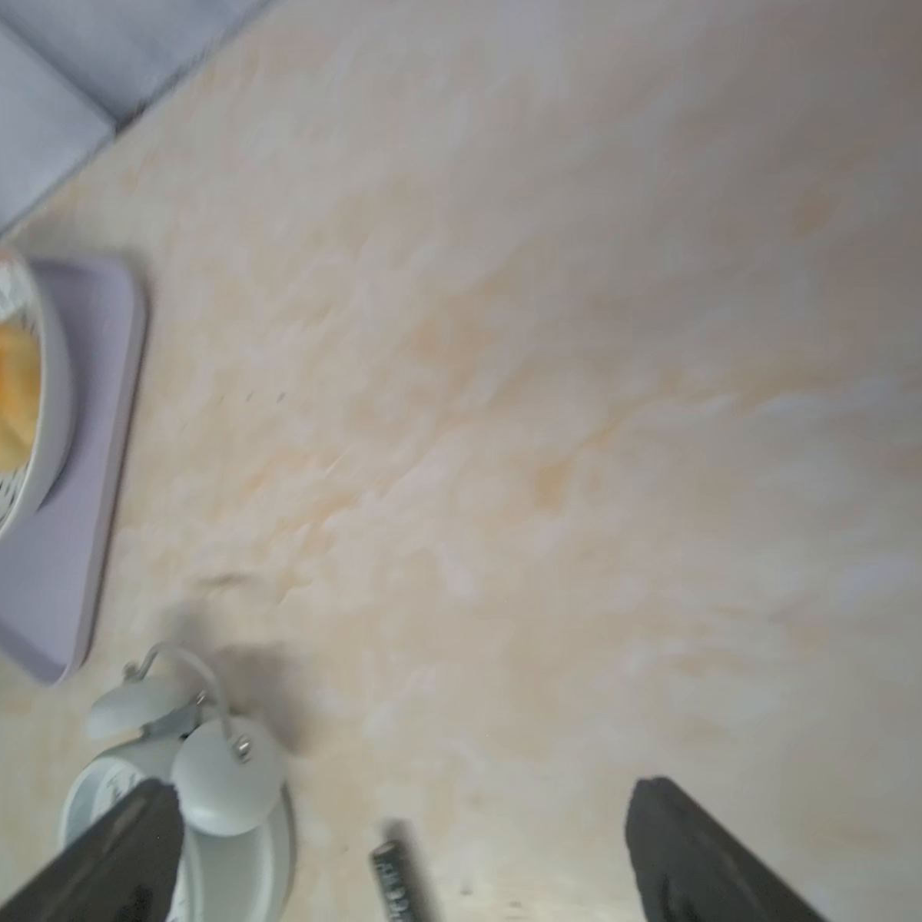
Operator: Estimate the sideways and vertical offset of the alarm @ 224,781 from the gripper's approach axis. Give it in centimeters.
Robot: left: 7.6 cm, down: 11.1 cm
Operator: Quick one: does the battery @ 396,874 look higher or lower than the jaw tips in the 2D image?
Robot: lower
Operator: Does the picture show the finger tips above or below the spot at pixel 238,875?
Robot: above
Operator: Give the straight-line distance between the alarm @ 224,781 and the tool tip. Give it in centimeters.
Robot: 15.6 cm
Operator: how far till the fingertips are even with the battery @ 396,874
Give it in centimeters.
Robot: 6.0 cm
